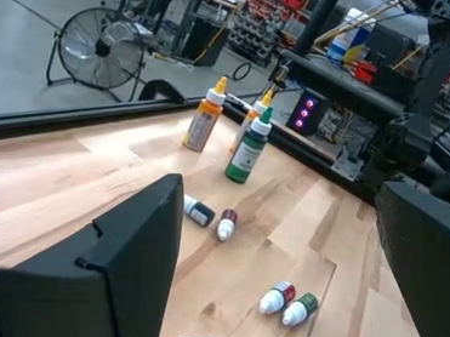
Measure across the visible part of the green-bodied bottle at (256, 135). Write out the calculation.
Physical span: about 12.1 cm
Endpoints: (232, 180), (271, 109)
Span in pixels = sqrt((271 - 232)^2 + (180 - 109)^2) = 81 px
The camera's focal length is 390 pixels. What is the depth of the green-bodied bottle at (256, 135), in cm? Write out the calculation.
Depth = focal length * physical span / span in pixels = 390 * 12.1 / 81 = 58.3 cm
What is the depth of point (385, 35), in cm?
226.3
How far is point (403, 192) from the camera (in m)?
0.10
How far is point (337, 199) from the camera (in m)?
0.74
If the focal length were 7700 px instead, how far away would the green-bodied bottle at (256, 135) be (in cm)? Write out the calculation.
Depth = focal length * physical span / span in pixels = 7700 * 12.1 / 81 = 1150.2 cm
